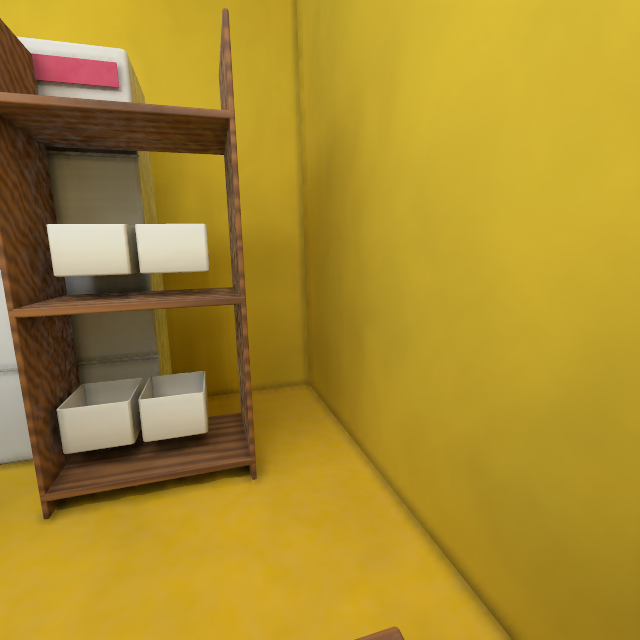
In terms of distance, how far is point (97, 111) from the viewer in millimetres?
863

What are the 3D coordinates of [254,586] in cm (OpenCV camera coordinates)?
(-13.3, 54.0, 75.1)

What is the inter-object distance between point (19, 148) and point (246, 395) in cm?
87.1

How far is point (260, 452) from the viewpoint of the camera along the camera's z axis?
1264 millimetres

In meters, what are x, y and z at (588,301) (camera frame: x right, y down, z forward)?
(0.335, -0.023, 0.463)

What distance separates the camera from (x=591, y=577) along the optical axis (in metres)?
0.49

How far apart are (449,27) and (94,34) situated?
1.46 m

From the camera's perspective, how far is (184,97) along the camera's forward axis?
5.106ft

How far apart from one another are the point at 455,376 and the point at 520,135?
1.401 ft

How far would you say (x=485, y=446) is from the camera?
2.177 ft

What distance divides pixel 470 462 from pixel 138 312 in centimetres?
110.5

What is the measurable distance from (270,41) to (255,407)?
1.60 m

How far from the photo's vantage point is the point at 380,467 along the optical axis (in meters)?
1.12

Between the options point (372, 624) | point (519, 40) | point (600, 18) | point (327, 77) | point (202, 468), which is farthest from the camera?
point (327, 77)

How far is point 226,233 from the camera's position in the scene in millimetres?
1690

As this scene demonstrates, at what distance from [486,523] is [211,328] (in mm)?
1377

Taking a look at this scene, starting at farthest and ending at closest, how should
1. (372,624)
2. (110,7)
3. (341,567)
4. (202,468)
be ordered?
(110,7) > (202,468) > (341,567) > (372,624)

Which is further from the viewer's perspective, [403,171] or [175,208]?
[175,208]

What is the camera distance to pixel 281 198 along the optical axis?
5.690 ft

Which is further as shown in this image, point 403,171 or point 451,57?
point 403,171

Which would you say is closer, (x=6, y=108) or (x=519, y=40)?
(x=519, y=40)

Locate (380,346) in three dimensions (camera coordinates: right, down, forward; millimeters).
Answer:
(172, 75, 1055)

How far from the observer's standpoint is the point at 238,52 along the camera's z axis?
5.207 feet
